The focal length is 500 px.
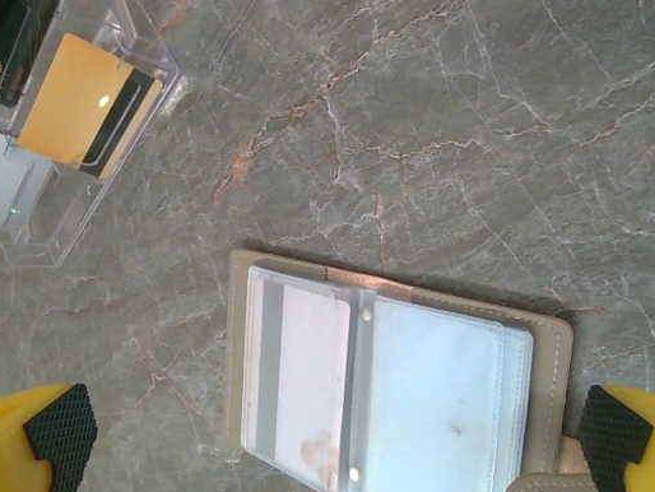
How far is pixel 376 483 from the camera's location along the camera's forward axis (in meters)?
0.21

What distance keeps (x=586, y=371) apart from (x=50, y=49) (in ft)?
1.00

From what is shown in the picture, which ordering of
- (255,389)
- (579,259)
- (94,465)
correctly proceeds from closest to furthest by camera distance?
1. (579,259)
2. (255,389)
3. (94,465)

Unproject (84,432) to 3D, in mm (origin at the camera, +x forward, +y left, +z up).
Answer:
(94, 45, -34)

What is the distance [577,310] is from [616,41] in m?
0.09

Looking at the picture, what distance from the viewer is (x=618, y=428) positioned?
8.3 cm

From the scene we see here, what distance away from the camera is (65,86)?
28.2cm

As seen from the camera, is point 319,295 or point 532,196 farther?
point 319,295

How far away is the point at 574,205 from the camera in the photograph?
0.16 m

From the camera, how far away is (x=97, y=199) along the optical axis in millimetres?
340

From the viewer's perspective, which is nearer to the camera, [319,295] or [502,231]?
[502,231]

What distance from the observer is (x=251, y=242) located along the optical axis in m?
0.25

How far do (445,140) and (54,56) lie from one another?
0.22 meters

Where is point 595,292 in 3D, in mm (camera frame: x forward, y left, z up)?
(161, -87, -15)

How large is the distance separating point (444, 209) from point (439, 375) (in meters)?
0.06

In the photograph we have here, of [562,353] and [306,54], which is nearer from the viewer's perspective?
[562,353]

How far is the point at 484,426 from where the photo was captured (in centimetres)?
17.9

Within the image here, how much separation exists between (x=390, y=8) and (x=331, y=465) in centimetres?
19.6

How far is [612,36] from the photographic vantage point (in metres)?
0.15

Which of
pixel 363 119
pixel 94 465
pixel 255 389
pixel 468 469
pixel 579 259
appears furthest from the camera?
pixel 94 465

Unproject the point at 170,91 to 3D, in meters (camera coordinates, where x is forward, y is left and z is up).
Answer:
(0.284, 0.091, 0.089)

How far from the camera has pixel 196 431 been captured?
29.4cm

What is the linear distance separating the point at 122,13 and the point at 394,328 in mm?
247
